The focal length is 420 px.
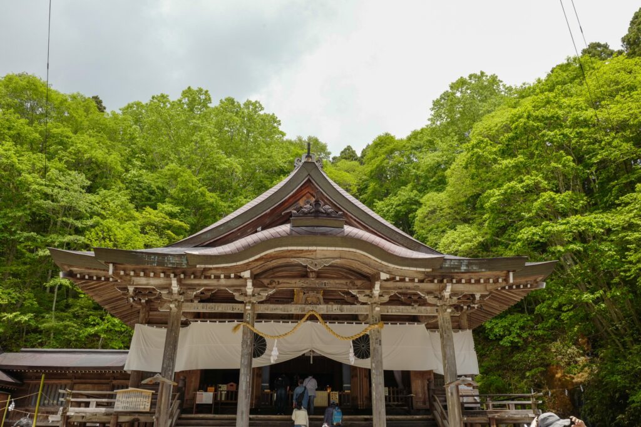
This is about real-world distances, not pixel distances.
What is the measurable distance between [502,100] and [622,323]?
48.7 feet

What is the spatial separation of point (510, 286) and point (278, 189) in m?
5.53

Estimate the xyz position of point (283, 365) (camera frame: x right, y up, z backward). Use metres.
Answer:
(-1.21, -4.94, -13.66)

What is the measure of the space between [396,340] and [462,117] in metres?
20.0

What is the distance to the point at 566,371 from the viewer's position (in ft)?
48.2

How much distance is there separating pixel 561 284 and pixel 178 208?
17272 millimetres

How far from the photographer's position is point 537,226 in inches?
621

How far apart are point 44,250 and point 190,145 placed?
34.7ft

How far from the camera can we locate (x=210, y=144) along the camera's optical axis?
2516cm

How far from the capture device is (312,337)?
35.5 feet

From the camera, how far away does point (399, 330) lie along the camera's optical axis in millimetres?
10977

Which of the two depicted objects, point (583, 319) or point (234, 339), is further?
point (583, 319)

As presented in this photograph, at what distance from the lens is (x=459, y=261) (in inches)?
322

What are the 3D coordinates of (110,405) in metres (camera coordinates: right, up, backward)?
(-5.63, -5.15, -11.28)

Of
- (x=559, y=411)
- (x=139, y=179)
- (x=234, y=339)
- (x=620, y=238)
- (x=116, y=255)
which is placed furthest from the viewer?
(x=139, y=179)

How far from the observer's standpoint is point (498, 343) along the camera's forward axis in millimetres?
19812

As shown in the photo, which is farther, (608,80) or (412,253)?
(608,80)

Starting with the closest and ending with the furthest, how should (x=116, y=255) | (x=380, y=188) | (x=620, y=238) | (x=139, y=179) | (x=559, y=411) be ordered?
(x=116, y=255) < (x=620, y=238) < (x=559, y=411) < (x=139, y=179) < (x=380, y=188)

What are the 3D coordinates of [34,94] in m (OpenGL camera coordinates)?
(-15.34, 6.42, -22.59)

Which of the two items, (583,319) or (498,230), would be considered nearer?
(583,319)

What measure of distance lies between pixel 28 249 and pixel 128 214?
4.81 metres

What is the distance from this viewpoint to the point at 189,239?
9656mm

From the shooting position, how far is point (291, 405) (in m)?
11.8
